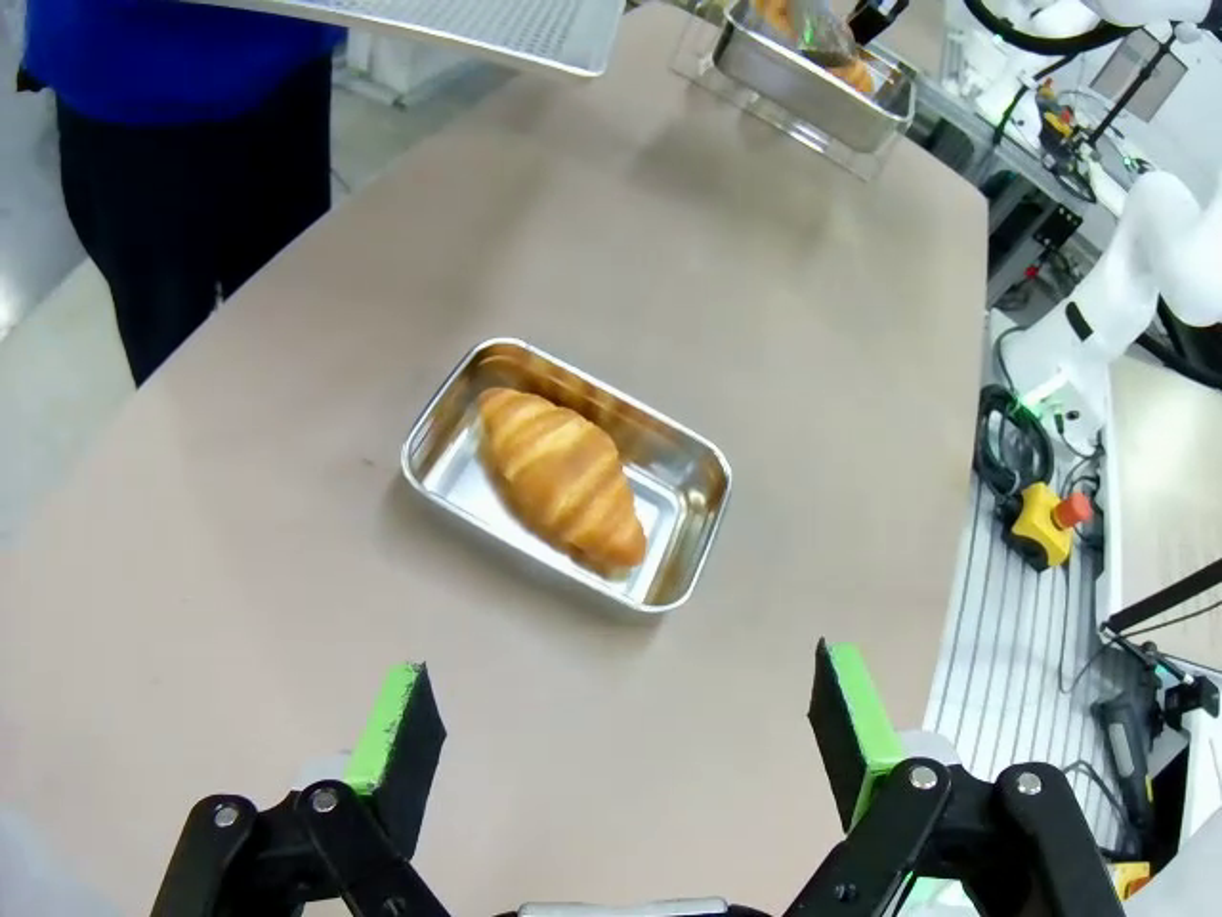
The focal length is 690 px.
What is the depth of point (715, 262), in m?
0.614
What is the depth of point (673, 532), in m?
0.464
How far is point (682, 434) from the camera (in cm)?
43.9
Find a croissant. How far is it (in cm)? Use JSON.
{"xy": [558, 469], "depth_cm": 41.5}
